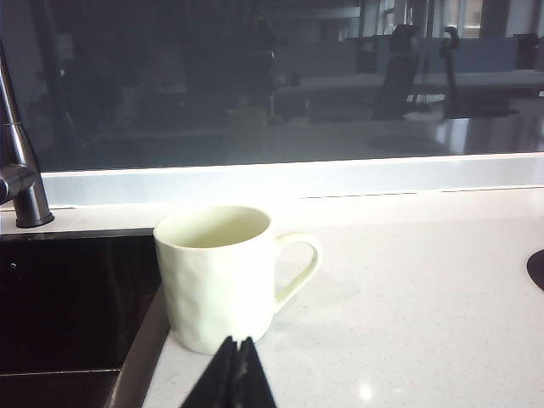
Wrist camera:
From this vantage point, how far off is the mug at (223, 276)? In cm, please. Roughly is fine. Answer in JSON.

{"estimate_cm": 26}

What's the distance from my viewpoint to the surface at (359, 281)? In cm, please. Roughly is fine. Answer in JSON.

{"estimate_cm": 38}

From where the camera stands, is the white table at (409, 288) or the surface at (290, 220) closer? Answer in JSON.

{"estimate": "white table at (409, 288)"}

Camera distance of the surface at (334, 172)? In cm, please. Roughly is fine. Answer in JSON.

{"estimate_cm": 62}

